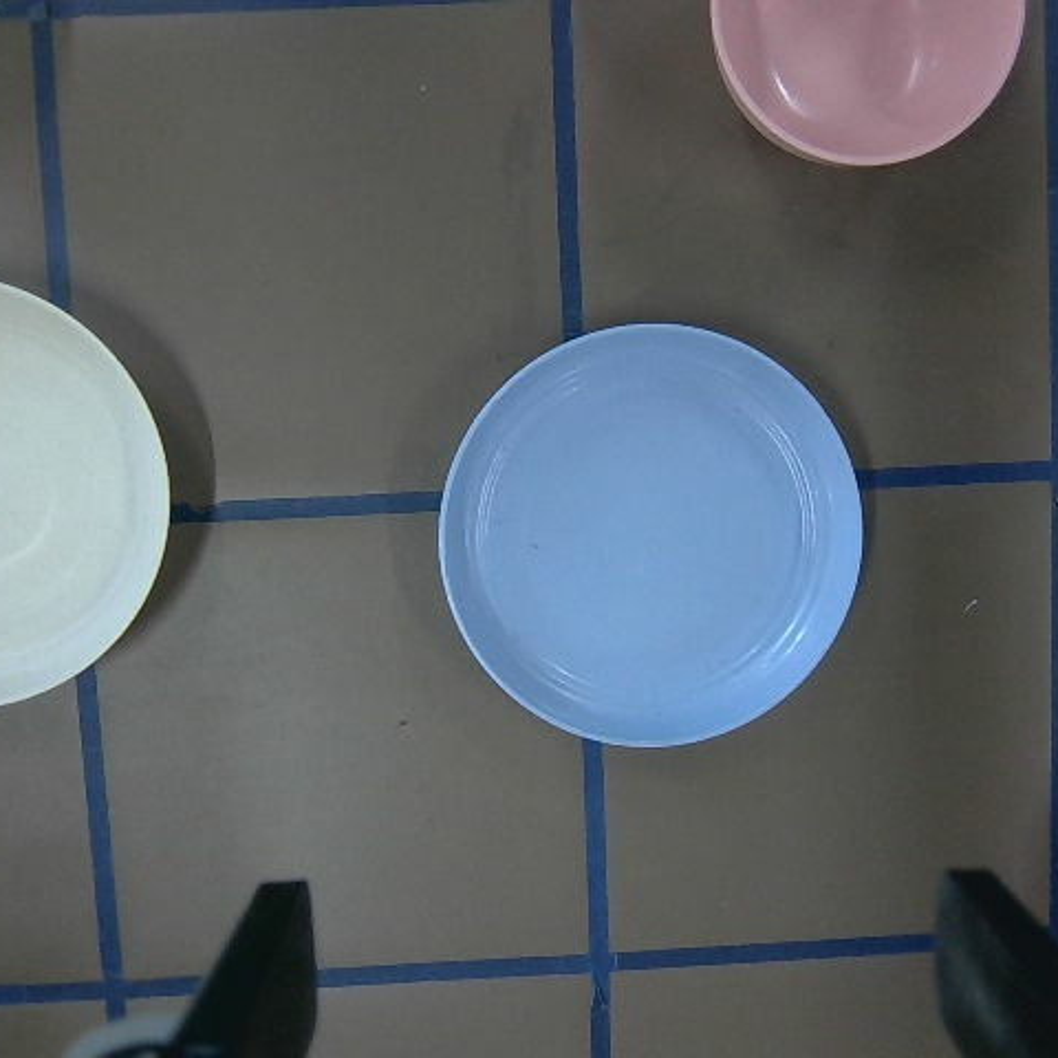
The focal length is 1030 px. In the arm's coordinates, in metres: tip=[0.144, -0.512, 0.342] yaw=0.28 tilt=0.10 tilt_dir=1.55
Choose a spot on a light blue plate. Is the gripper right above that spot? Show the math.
Light blue plate: at (653, 505)
Spot straight below the gripper: (550, 634)
Offset right in the image ≈ 0.052 m
Offset up in the image ≈ 0.061 m
Image right, in the arm's axes = (cos(yaw), sin(yaw)) = (cos(0.28), sin(0.28)) = (0.961, 0.276)
Image up, in the arm's axes = (-sin(yaw), cos(yaw)) = (-0.276, 0.961)
Move = offset right * image right + offset up * image up = 0.052 * (0.961, 0.276) + 0.061 * (-0.276, 0.961) = (0.033, 0.073) m
Target = tip + move = (0.144, -0.512) + (0.033, 0.073) = (0.177, -0.439) m
Length of the move = sqrt(0.033^2 + 0.073^2) = 0.080 m
Lined up (within 0.02 m)? 0.080 >= 0.02, so no
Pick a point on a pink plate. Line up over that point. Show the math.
Pink plate: at (854, 82)
Spot straight below the gripper: (550, 634)
Offset right in the image ≈ 0.149 m
Offset up in the image ≈ 0.259 m
Image right, in the arm's axes = (cos(yaw), sin(yaw)) = (cos(0.28), sin(0.28)) = (0.961, 0.276)
Image up, in the arm's axes = (-sin(yaw), cos(yaw)) = (-0.276, 0.961)
Move = offset right * image right + offset up * image up = 0.149 * (0.961, 0.276) + 0.259 * (-0.276, 0.961) = (0.072, 0.290) m
Target = tip + move = (0.144, -0.512) + (0.072, 0.290) = (0.216, -0.222) m
Length of the move = sqrt(0.072^2 + 0.290^2) = 0.299 m
Lined up to begin with (within 0.02 m)? 0.299 >= 0.02, so no
